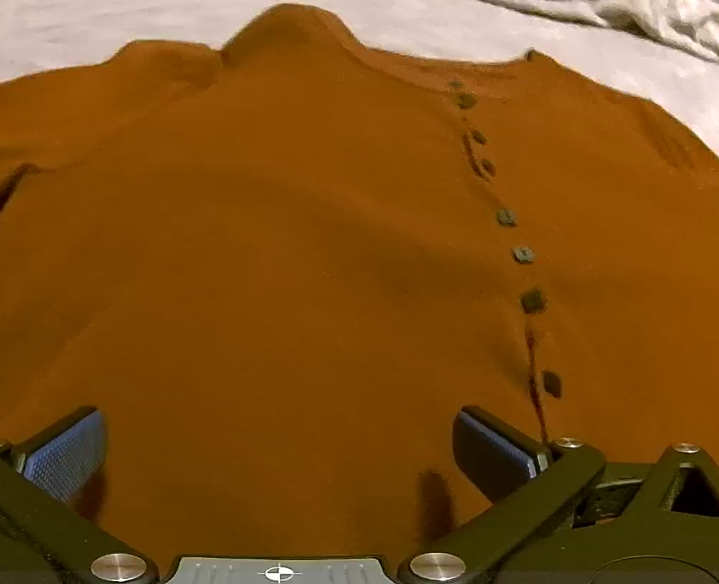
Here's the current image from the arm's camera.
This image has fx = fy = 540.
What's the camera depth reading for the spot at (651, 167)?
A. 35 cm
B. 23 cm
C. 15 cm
A

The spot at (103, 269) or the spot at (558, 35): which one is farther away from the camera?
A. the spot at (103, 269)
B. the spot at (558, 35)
B

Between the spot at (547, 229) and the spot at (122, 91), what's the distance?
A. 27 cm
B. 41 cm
A

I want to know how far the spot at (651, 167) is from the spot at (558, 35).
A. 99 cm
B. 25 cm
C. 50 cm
B

